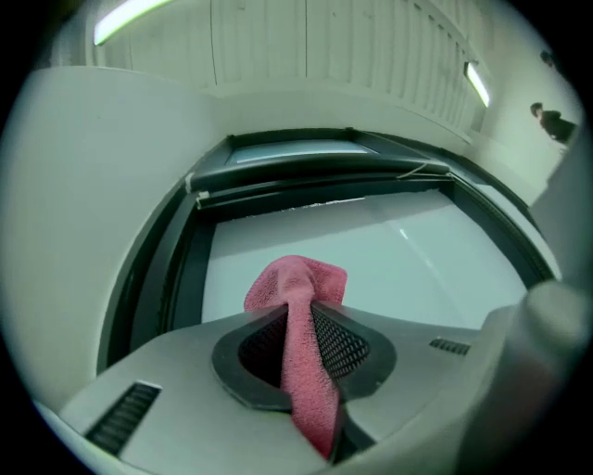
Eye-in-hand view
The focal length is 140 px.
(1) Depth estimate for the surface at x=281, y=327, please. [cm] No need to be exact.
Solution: The depth is 9 cm.
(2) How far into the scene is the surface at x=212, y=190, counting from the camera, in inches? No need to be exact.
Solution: Somewhere near 9 in.
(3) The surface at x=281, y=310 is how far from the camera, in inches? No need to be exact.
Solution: It's roughly 4 in from the lens.
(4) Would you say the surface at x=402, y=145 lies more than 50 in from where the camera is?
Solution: no
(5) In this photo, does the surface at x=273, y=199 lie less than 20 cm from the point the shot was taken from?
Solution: no
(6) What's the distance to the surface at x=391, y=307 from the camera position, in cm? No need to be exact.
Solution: 16 cm from the camera.
